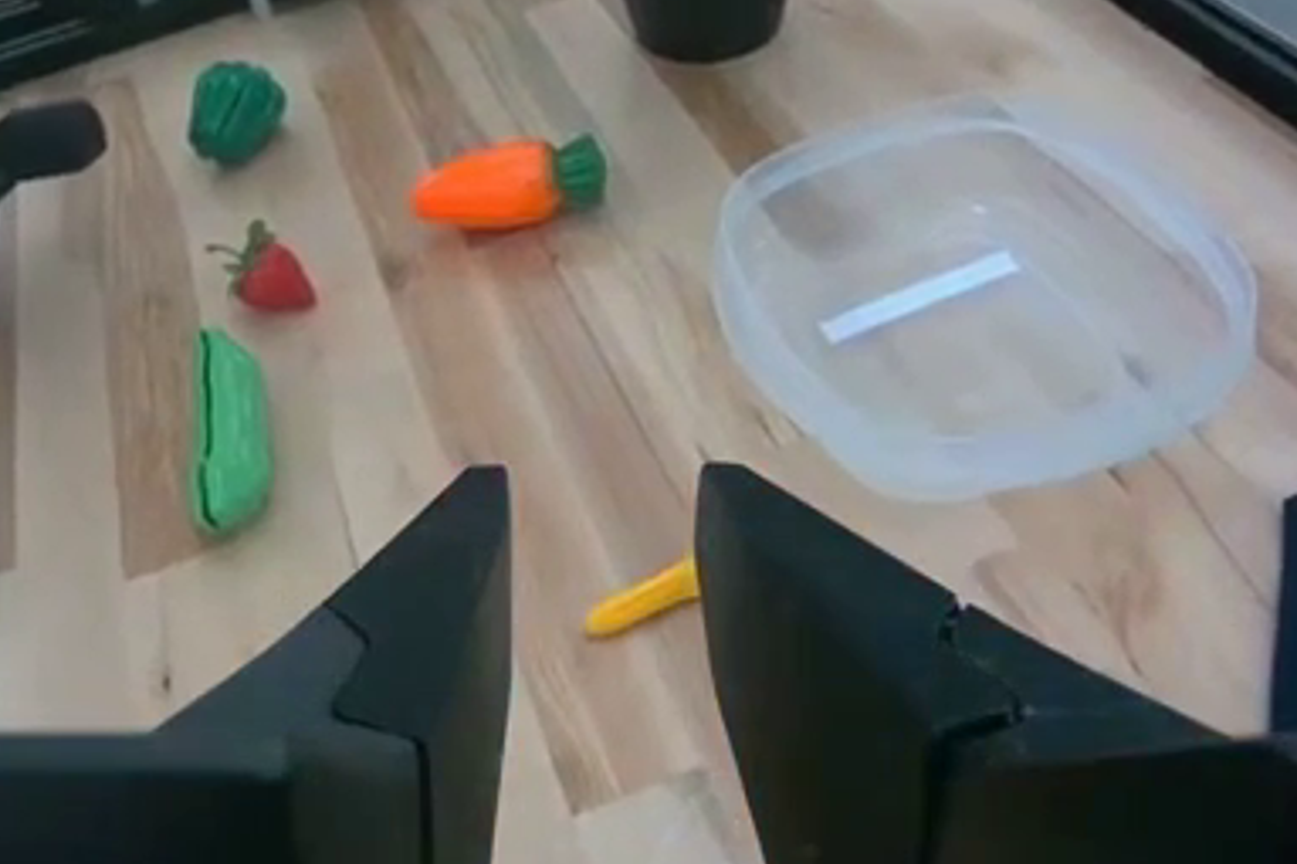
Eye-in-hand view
(1) To slide the red toy strawberry located at x=275, y=289 toward the centre of the photo, which side of it should I push, left or right?
Solution: left
(2) Is this statement true or false: the red toy strawberry located at x=275, y=289 is not to the left of the carrot?
Solution: false
